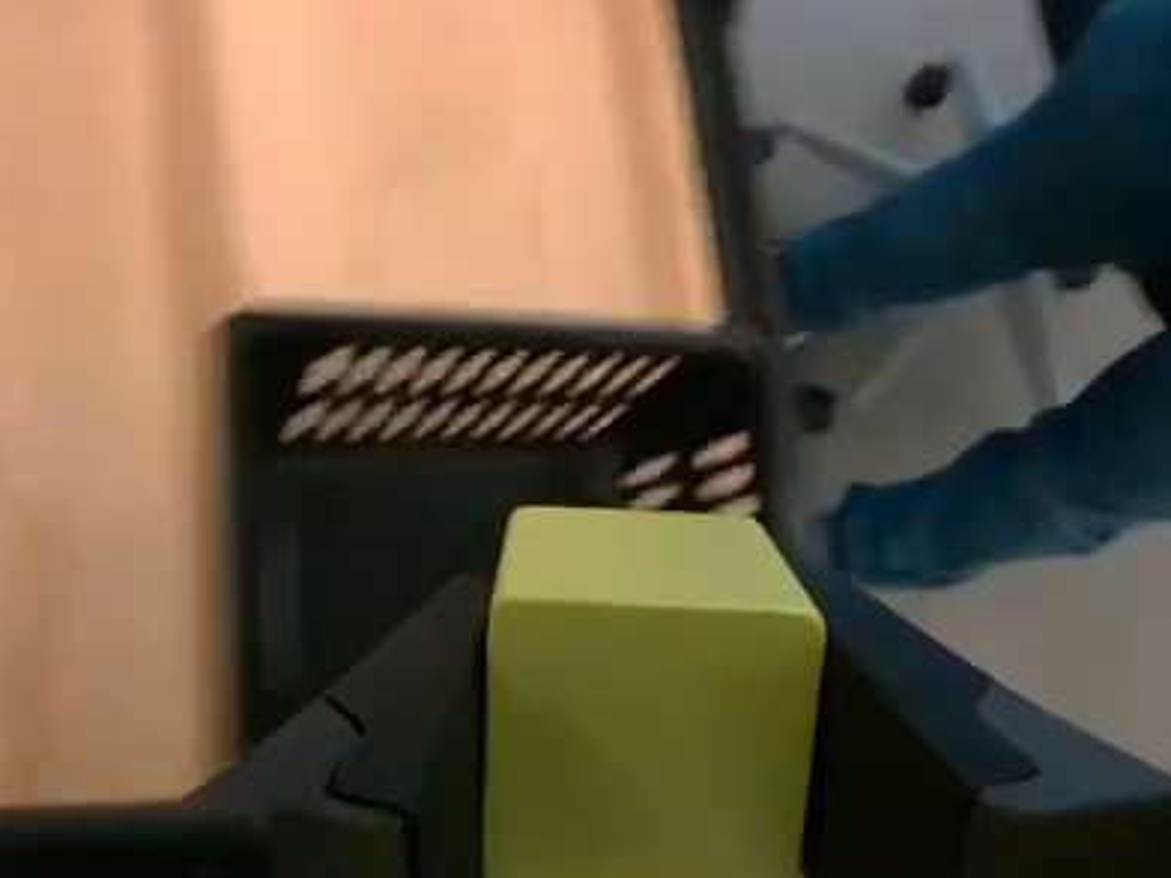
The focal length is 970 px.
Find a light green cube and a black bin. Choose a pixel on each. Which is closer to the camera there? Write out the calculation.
Light green cube: at (652, 685), depth ≈ 8.6 cm
Black bin: at (458, 455), depth ≈ 22.7 cm
Comparison: 8.6 < 22.7
Closer to the camera: light green cube
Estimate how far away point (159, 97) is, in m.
0.220
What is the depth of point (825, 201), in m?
1.350
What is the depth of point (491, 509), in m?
0.229
